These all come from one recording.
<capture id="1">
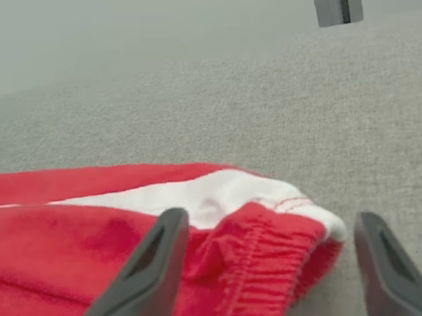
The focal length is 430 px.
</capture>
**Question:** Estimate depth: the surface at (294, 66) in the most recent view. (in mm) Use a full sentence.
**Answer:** The surface at (294, 66) in the most recent view lies at roughly 273mm from the camera.

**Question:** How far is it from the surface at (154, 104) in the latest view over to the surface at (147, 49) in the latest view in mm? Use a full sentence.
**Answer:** Taking depth into account, the surface at (154, 104) in the latest view and the surface at (147, 49) in the latest view are 447mm apart.

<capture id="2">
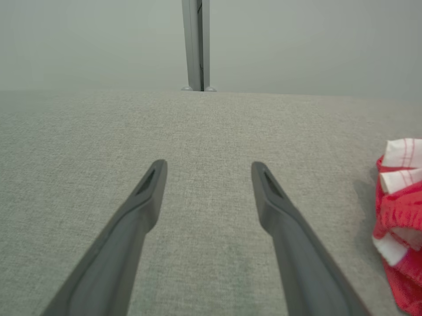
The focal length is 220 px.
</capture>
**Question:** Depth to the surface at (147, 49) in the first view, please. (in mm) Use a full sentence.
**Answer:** Relative to the camera, the surface at (147, 49) in the first view sits at a depth of 715mm.

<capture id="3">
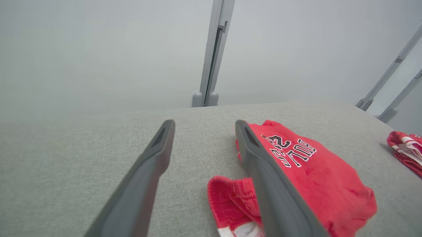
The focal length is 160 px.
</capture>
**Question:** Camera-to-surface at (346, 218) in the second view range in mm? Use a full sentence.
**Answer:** The camera sees the surface at (346, 218) in the second view at a depth of 163mm.

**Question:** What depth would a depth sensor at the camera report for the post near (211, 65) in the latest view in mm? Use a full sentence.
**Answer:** The image puts the post near (211, 65) in the latest view at a depth of 595mm.

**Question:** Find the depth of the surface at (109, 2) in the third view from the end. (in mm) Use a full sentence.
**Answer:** The estimated depth of the surface at (109, 2) in the third view from the end from the camera is 682mm.

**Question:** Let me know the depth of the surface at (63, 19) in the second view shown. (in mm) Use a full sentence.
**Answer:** From where the picture was taken, the surface at (63, 19) in the second view shown is about 543mm away.

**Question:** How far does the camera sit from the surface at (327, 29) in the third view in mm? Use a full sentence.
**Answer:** The camera is separated from the surface at (327, 29) in the third view by 633mm.

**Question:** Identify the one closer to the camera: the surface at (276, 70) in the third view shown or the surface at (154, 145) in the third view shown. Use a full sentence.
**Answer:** The nearer to the camera, of the surface at (276, 70) in the third view shown and the surface at (154, 145) in the third view shown, is the surface at (154, 145) in the third view shown.

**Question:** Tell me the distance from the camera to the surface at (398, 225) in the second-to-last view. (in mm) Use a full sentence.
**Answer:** Seen from the camera, the surface at (398, 225) in the second-to-last view lies at a depth of 114mm.

